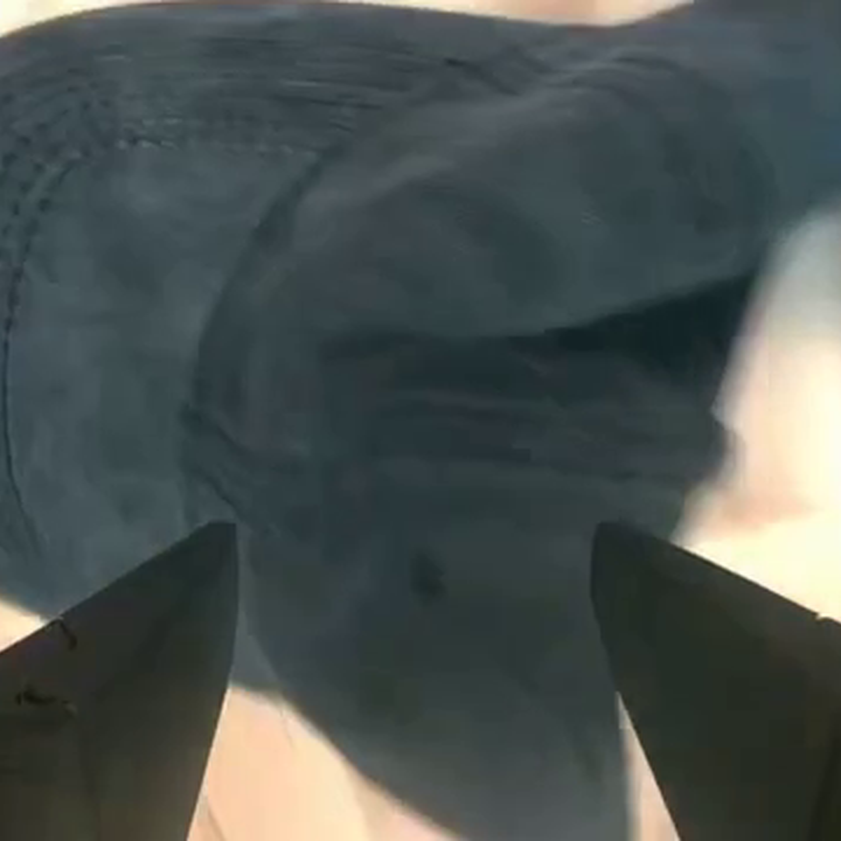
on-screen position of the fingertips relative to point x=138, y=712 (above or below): above
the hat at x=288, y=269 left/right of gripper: left
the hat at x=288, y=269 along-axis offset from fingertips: 46 mm
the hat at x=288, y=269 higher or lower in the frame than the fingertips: higher
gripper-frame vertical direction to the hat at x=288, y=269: up
